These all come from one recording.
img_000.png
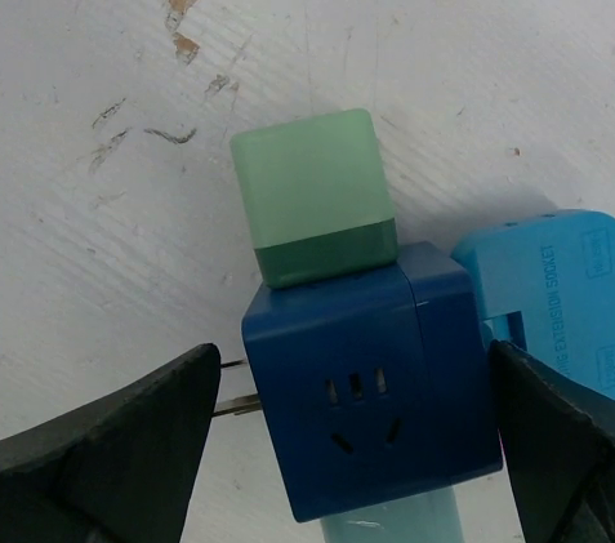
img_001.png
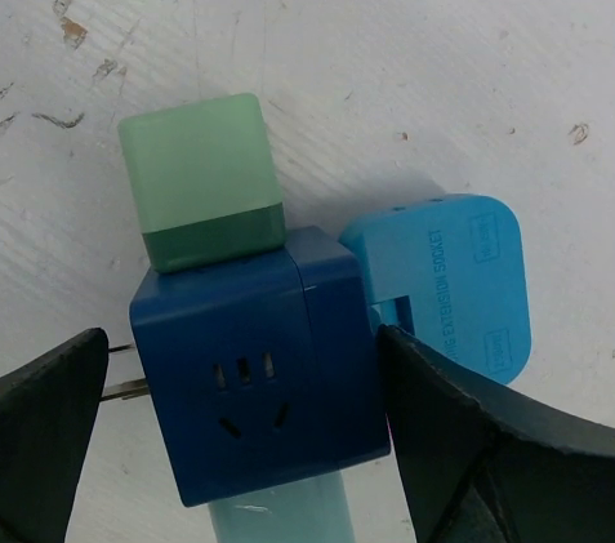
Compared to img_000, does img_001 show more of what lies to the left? no
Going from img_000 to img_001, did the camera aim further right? yes
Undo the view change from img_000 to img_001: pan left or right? left
